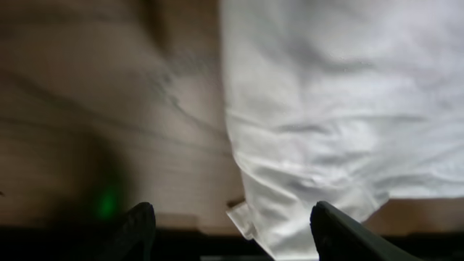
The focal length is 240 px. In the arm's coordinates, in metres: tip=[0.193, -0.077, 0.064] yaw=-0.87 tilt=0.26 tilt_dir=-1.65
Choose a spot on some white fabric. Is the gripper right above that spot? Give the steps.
White fabric: at (344, 72)
Spot straight below the gripper: (210, 112)
Error right in the image: about 0.089 m
Error up in the image: about 0.023 m
Image right, in the arm's axes = (cos(yaw), sin(yaw)) = (cos(-0.87), sin(-0.87)) = (0.645, -0.764)
Image up, in the arm's axes = (-sin(yaw), cos(yaw)) = (0.764, 0.645)
Move = error right * image right + error up * image up = 0.089 * (0.645, -0.764) + 0.023 * (0.764, 0.645) = (0.075, -0.053) m
Target = tip + move = (0.193, -0.077) + (0.075, -0.053) = (0.268, -0.130) m
Distance to move = sqrt(0.075^2 + (-0.053)^2) = 0.092 m
Lined up (within 0.02 m)? 0.092 >= 0.02, so no
